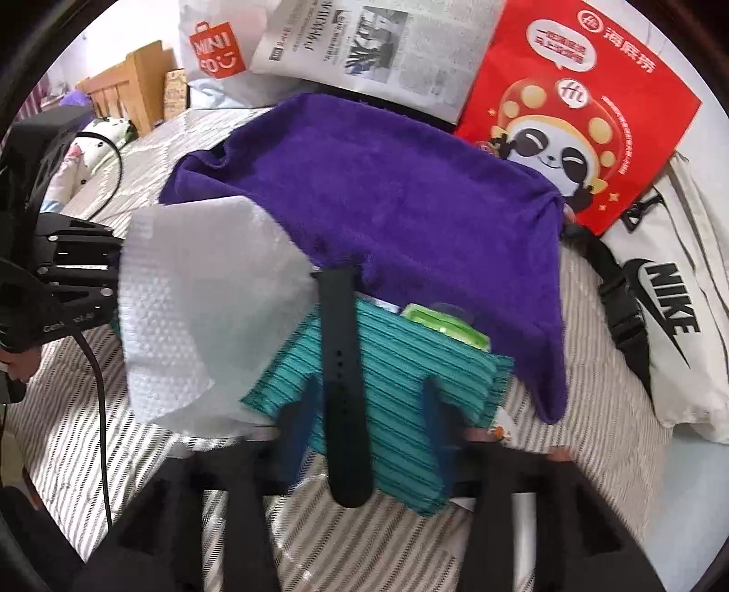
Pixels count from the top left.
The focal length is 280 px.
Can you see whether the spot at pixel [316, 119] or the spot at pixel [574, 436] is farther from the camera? the spot at pixel [316, 119]
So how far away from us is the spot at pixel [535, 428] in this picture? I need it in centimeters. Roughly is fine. 17 cm
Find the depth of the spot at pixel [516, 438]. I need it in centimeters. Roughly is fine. 16 cm
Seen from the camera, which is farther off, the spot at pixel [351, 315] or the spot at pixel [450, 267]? the spot at pixel [450, 267]
